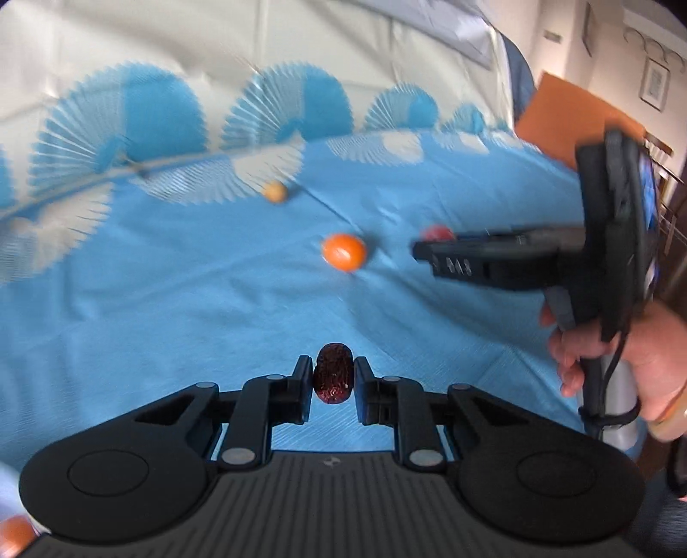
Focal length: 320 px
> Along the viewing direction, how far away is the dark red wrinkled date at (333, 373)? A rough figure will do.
13 cm
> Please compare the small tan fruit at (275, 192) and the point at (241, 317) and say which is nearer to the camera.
the point at (241, 317)
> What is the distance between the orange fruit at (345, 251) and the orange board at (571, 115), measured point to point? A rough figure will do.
124 cm
